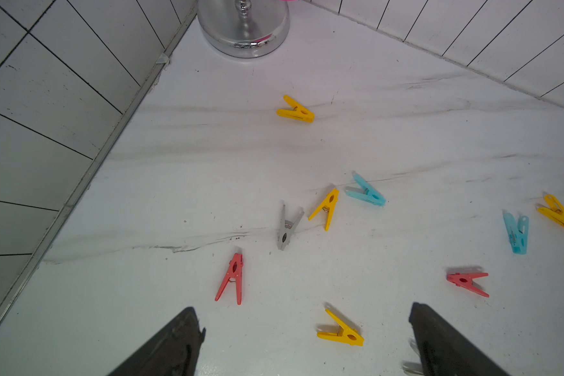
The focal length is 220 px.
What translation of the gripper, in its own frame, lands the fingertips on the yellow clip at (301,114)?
0.5 centimeters to the right / 3.7 centimeters up / 27.6 centimeters forward.
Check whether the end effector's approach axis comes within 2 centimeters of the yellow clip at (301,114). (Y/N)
N.
